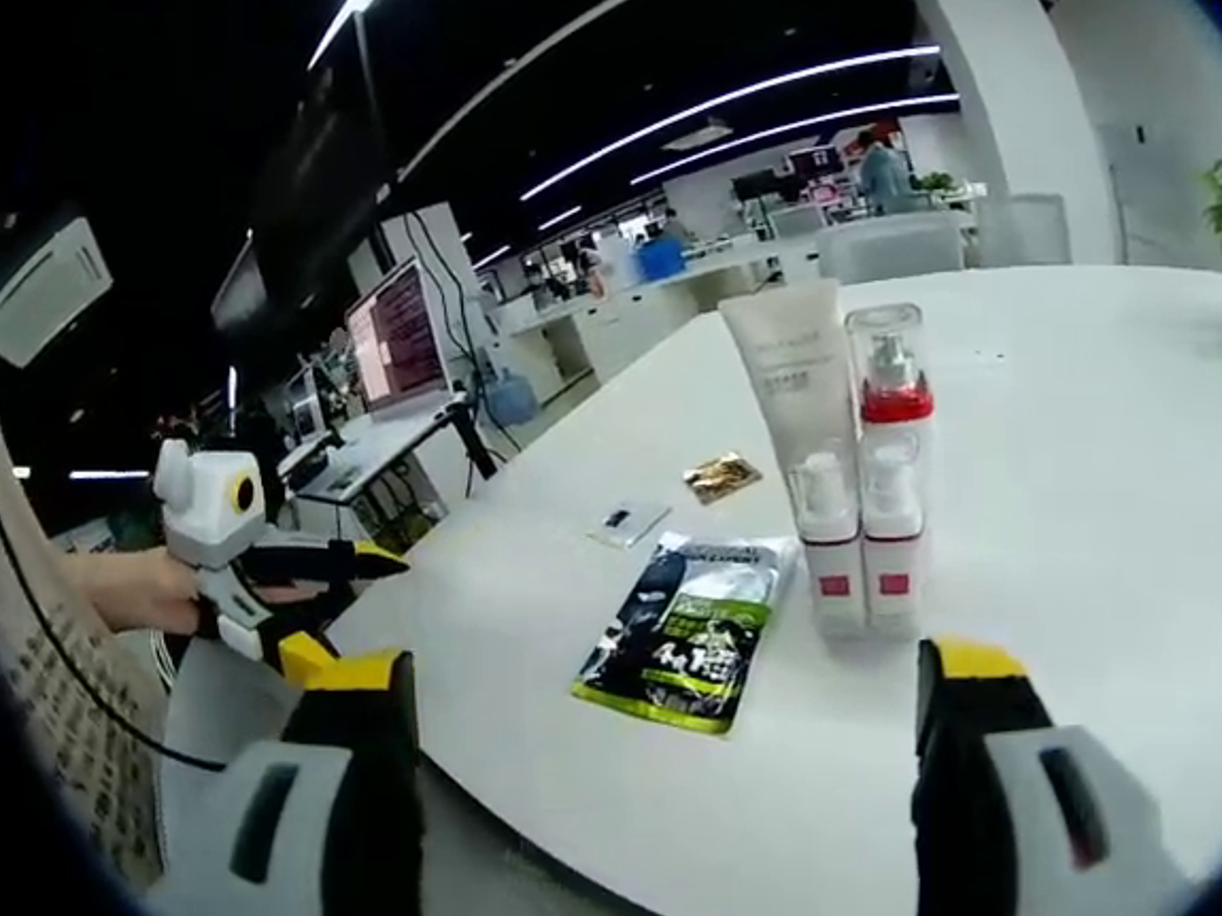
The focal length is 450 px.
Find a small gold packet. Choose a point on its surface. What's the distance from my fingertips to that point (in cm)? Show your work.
Where the fingertips would meet: pixel (701, 633), depth ~ 12.8 cm
Small gold packet: pixel (723, 479), depth ~ 43.1 cm
Ahead = object depth - fingertip depth = 43.1 - 12.8 = 30.3 cm
Right of the fingertips ~ 4.6 cm
Down from the fingertips ~ -2.8 cm
Total distance = sqrt(ahead**2 + right**2 + down**2) = sqrt(30.3**2 + 4.6**2 + (-2.8)**2) = 30.8 cm
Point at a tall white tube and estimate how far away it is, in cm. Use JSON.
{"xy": [770, 415], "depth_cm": 22.8}
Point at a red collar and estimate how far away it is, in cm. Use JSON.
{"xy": [897, 402], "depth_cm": 18.8}
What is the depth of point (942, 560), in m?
0.244
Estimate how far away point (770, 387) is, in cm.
22.0
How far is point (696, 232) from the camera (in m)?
5.325
